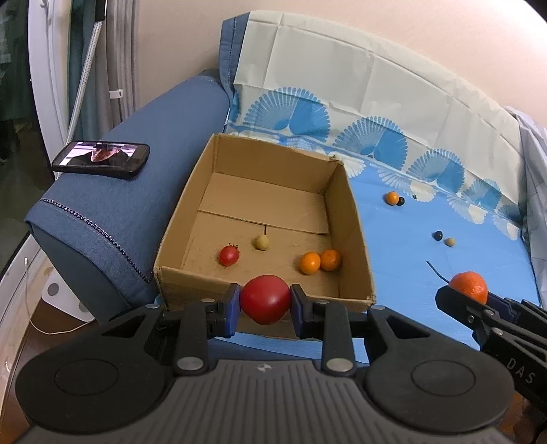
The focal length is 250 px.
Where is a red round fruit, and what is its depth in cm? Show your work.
Position in the image: (265, 298)
Edge pixels: (247, 282), (284, 313)
Size in pixels = √((284 − 247)² + (313 − 282)²) = 48 px
Real size ≈ 2.8 cm
Depth = focal length × real size / size in pixels = 250 × 2.8 / 48 = 14.6 cm
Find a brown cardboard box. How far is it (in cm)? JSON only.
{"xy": [245, 188], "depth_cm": 55.6}
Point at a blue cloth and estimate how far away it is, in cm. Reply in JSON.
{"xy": [128, 214], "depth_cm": 30.7}
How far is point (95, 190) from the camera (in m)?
0.29
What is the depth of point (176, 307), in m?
0.33
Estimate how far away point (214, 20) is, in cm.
69.4
